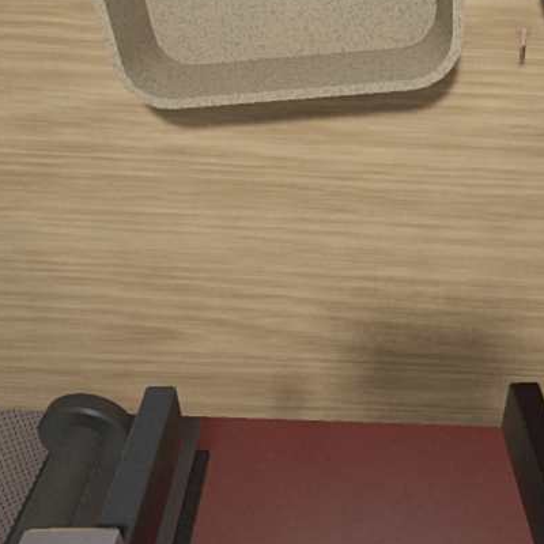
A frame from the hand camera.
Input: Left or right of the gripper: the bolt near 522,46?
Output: right
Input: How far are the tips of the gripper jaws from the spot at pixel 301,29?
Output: 296mm
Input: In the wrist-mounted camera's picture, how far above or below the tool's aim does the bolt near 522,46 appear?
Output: 6mm up
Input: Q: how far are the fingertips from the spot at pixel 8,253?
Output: 444mm
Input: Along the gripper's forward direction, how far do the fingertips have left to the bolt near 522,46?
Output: 291mm
